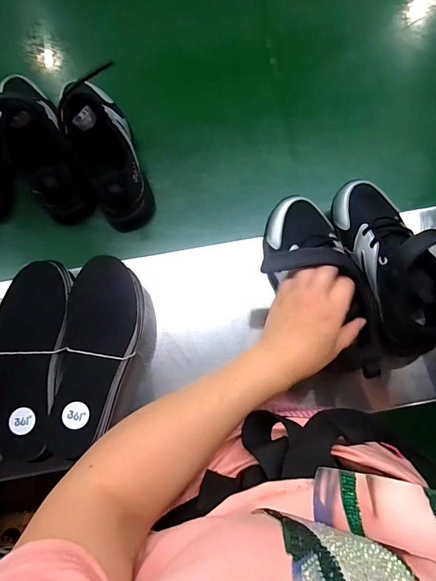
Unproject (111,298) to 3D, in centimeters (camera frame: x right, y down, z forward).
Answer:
(-11.7, 0.8, 39.2)

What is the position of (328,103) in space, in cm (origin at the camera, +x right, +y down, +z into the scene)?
(16.6, -27.9, 53.2)

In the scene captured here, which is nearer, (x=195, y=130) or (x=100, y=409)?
(x=100, y=409)

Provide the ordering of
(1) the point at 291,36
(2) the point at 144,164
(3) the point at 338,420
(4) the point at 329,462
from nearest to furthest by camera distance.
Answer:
(4) the point at 329,462, (3) the point at 338,420, (2) the point at 144,164, (1) the point at 291,36

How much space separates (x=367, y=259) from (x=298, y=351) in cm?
15.6

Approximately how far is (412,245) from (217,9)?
0.484 meters

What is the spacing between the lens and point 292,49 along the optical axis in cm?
55.1

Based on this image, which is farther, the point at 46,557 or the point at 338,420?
the point at 338,420

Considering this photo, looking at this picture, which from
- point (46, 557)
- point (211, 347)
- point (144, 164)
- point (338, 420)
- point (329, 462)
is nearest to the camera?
point (46, 557)

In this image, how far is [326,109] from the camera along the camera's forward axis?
53.0 centimetres

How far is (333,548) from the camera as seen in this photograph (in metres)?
0.165

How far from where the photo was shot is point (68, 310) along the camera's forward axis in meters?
0.395

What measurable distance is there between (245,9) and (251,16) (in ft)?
0.052

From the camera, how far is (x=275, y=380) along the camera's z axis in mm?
311

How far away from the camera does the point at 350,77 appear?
0.548m

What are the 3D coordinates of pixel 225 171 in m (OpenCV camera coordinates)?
(0.010, -0.169, 0.506)

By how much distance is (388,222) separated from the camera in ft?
1.328

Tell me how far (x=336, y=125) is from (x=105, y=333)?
0.436m

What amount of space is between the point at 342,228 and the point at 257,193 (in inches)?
5.12

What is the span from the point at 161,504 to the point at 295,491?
95 mm

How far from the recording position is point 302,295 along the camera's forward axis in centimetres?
33.5

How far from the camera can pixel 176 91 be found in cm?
53.1
